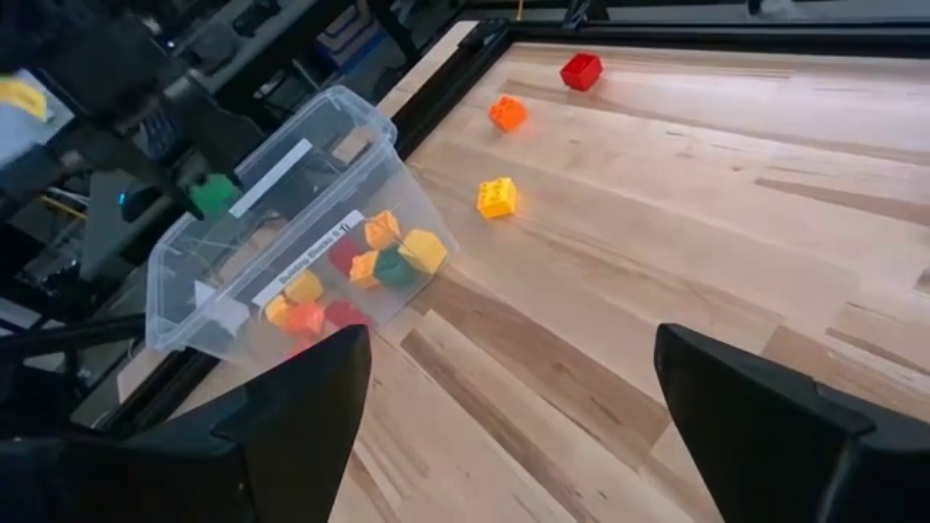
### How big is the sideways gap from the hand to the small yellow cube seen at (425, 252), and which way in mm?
left: 56 mm

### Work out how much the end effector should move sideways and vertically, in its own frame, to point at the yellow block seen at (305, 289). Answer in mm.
left: 147 mm / down: 100 mm

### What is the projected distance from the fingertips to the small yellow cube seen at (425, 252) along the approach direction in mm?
roughly 318 mm

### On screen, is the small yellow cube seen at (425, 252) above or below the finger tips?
above

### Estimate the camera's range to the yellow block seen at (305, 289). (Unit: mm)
roughly 383 mm

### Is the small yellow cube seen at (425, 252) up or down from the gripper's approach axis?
down

